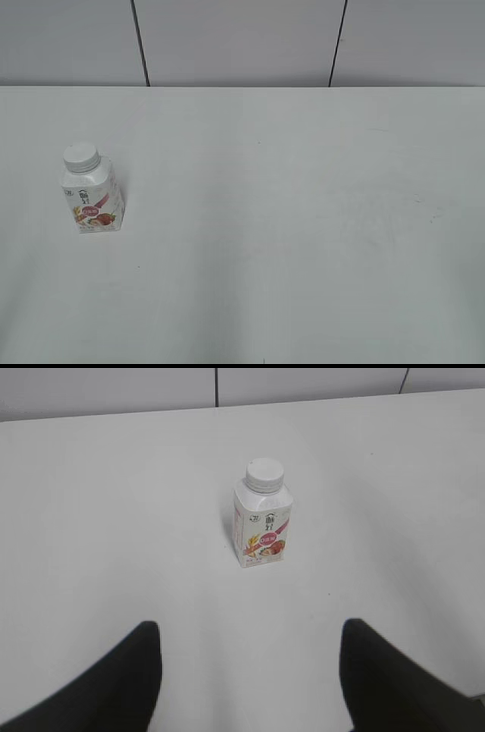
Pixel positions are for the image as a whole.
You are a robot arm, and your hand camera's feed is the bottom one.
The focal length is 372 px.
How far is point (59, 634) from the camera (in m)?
0.376
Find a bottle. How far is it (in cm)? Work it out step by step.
Position in the image: (261, 528)
Edge pixels: (233, 511), (290, 514)
Size in the image = √((290 − 233)² + (514 − 511)²) = 57 px
True size ≈ 5.7 cm
Distance = focal length × true size ÷ size in the image = 372 × 5.7 ÷ 57 = 37.2 cm
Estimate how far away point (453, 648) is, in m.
0.364
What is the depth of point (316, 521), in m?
0.487
